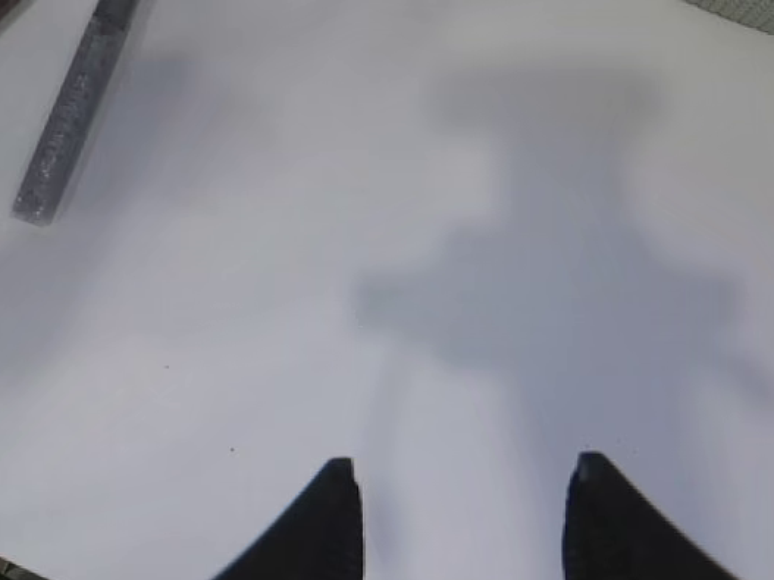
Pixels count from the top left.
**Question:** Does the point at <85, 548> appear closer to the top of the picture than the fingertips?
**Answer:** No.

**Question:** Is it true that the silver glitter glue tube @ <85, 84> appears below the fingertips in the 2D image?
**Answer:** No.

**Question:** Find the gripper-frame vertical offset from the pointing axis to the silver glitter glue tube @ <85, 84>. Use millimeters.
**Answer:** Up by 35 millimeters.

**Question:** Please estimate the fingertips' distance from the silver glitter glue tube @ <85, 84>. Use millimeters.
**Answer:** 310 millimeters.

